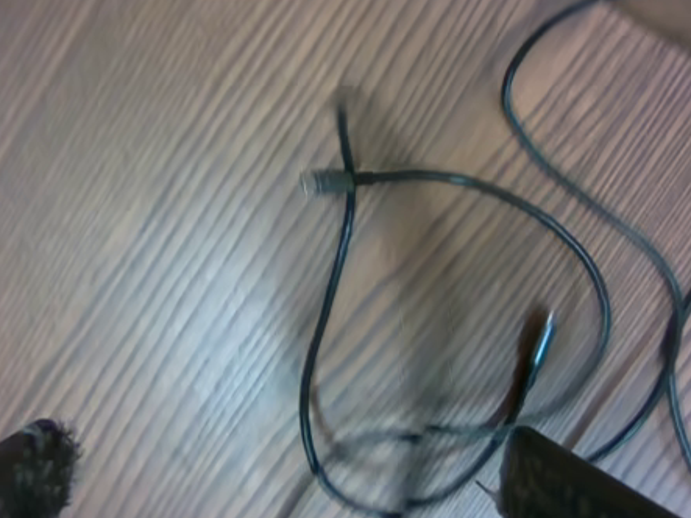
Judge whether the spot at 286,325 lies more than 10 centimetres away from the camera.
Yep.
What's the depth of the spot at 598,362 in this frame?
About 28.8 centimetres.
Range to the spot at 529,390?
About 28.6 centimetres.
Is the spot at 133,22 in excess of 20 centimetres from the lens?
Yep.
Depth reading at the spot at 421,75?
About 28.2 centimetres.
